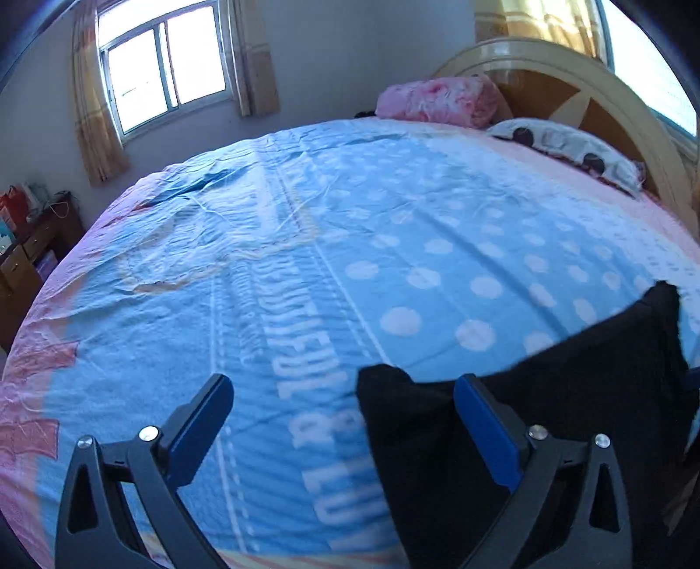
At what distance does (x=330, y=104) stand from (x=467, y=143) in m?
1.656

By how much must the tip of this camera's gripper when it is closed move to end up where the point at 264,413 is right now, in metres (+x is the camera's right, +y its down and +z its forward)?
(-0.050, 0.039, 0.025)

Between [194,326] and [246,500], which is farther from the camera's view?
[194,326]

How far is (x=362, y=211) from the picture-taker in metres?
0.335

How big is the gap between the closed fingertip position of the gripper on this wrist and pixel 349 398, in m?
0.040

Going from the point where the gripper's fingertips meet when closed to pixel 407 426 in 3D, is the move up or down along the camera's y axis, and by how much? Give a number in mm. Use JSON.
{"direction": "down", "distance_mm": 26}

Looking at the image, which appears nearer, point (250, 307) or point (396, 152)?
point (250, 307)

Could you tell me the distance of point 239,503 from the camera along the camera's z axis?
0.113 m

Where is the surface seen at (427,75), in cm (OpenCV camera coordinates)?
(57.6, -151.2, 127.3)

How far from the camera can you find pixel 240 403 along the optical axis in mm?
162

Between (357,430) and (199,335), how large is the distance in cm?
15.6

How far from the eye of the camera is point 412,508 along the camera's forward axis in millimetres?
93

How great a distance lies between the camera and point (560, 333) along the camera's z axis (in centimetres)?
16.4

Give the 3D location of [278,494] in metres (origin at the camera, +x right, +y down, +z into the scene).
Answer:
(-0.036, 0.109, 0.117)

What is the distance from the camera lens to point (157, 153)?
4.804 ft

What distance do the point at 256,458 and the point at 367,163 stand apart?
0.510 meters

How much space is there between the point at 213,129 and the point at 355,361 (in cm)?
214.5

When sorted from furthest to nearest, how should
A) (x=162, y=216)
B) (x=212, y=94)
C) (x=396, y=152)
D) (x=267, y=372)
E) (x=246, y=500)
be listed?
(x=212, y=94) → (x=396, y=152) → (x=162, y=216) → (x=267, y=372) → (x=246, y=500)

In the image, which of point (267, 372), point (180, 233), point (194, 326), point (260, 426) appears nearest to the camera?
point (260, 426)

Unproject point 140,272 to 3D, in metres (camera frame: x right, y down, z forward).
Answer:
(-0.284, -0.038, 0.297)

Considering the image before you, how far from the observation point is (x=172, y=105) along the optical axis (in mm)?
1326

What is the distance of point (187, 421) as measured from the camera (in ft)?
0.252

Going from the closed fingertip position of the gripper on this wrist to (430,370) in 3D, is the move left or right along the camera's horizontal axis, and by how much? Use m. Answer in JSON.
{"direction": "right", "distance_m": 0.059}

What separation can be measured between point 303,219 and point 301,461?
0.935 feet

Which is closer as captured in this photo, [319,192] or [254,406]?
[254,406]

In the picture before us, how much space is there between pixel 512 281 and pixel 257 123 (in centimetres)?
211.7

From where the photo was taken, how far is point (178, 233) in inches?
14.18
